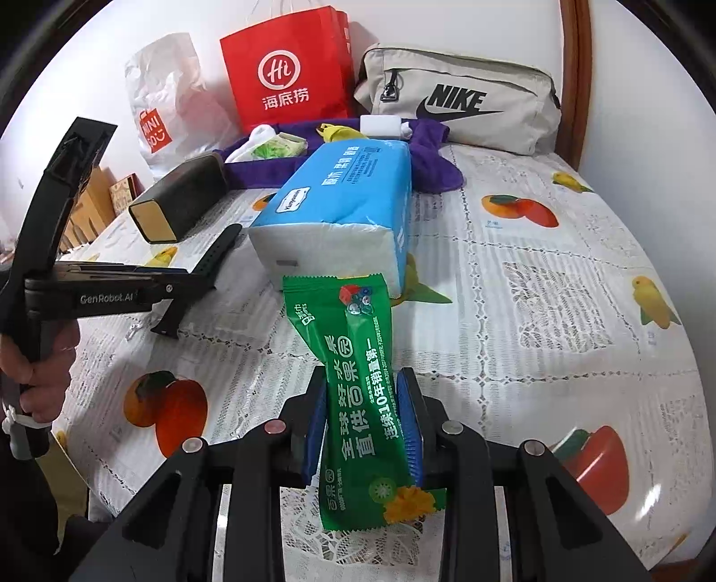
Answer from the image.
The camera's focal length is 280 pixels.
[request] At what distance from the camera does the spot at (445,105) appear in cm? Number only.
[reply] 33.8
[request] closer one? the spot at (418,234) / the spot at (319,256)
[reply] spot at (319,256)
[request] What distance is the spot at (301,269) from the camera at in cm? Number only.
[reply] 16.8
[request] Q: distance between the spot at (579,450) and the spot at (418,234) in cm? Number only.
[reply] 19.1
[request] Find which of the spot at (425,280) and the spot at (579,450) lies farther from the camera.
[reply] spot at (425,280)
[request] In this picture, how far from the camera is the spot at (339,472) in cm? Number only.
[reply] 8.6
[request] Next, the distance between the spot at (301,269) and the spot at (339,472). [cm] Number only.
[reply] 12.0
